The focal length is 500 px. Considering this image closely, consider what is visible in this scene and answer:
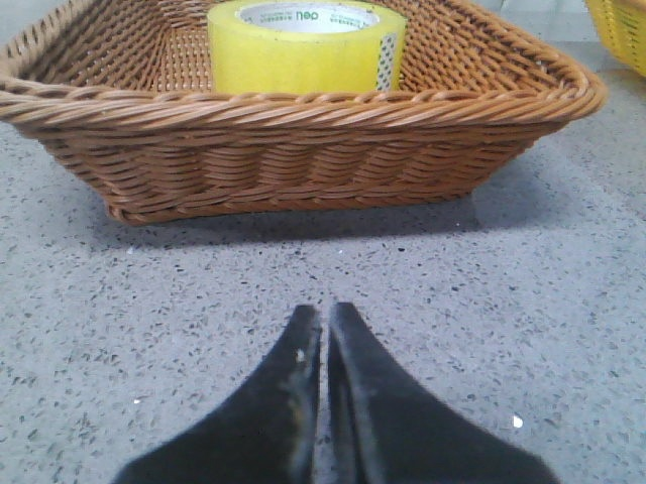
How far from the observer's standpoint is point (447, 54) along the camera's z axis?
0.308 m

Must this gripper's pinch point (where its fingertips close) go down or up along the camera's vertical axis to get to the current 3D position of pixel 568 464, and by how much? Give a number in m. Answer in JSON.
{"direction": "down", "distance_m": 0.035}

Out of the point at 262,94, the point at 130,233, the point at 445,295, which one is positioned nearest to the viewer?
the point at 262,94

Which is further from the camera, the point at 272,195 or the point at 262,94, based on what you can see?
the point at 272,195

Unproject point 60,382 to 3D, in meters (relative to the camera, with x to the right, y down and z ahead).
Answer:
(-0.080, 0.049, 0.153)

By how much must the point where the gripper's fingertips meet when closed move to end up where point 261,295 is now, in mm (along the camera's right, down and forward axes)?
(-23, -5, 71)

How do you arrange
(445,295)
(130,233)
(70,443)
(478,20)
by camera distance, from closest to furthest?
1. (70,443)
2. (445,295)
3. (130,233)
4. (478,20)

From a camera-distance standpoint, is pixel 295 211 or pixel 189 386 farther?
pixel 295 211

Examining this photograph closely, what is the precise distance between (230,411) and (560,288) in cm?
16.9

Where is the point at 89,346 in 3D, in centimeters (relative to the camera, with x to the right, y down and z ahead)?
(-7.7, 4.1, 16.5)

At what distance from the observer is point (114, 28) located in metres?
0.307

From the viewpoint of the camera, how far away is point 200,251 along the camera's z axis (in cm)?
20.7

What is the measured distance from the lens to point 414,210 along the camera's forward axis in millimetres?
240

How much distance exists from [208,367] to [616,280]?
164 mm

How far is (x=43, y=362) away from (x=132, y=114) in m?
0.083

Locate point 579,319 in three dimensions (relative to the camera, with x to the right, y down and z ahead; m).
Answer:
(0.095, 0.036, 0.186)

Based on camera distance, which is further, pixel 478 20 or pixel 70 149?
pixel 478 20

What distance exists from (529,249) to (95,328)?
0.579 feet

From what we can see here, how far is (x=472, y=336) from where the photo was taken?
0.177 m

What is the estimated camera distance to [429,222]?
0.763ft

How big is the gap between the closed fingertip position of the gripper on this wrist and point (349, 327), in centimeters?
2.3

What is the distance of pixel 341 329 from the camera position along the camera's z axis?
0.097 meters

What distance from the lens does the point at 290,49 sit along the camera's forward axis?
23.8 cm

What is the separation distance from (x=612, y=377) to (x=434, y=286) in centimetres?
6.5

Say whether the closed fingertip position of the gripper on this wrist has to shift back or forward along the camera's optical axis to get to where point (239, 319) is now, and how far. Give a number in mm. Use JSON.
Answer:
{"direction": "forward", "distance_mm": 61}

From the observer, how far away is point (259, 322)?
6.98 inches

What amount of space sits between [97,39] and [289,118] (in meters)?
0.167
